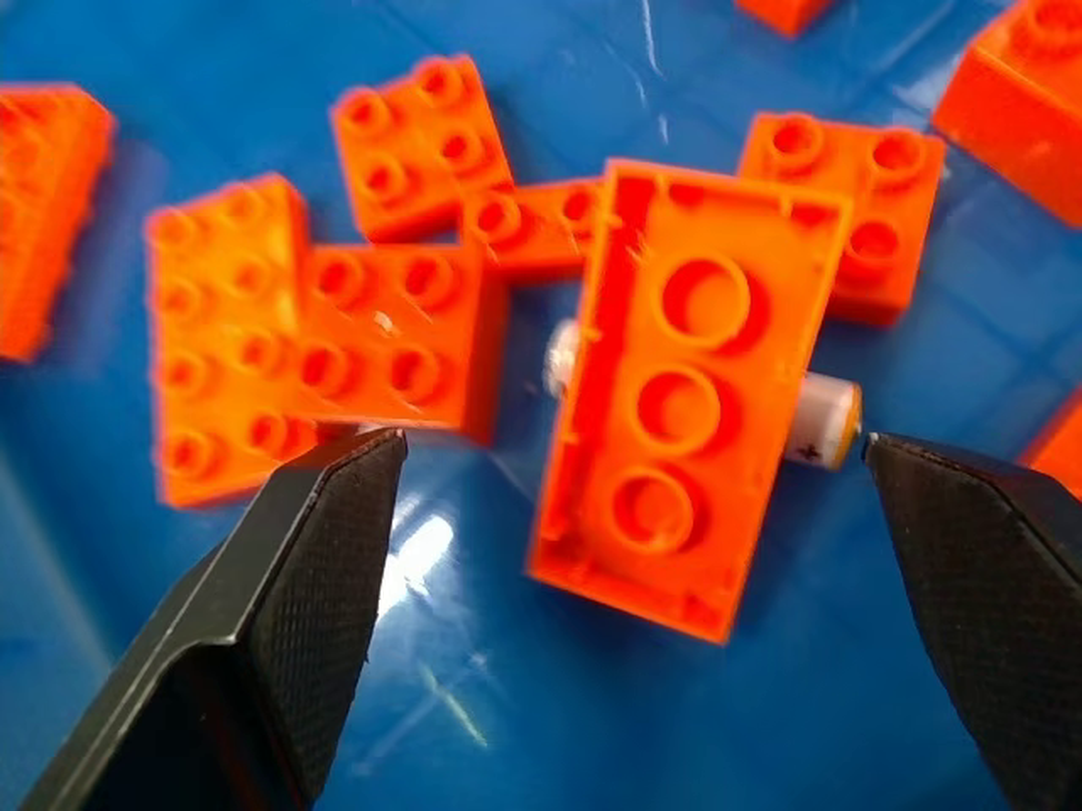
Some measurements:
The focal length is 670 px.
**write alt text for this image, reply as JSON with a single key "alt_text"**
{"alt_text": "Orange toy building bricks scattered on a shiny blue surface, with black gripper fingers in the foreground."}

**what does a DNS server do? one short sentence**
It translates domain names into IP addresses.

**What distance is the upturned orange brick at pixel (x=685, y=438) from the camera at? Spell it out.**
ten centimetres

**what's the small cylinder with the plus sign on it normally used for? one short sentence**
It's a battery, normally used to power small electronic devices.

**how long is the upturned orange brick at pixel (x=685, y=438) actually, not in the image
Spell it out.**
seven centimetres

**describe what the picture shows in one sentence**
A close-up view between two dark gripper fingers shows several orange toy bricks on a glossy blue surface, one of them upside down over a partly hidden white cylinder.

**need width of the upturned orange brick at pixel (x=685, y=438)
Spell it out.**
three centimetres

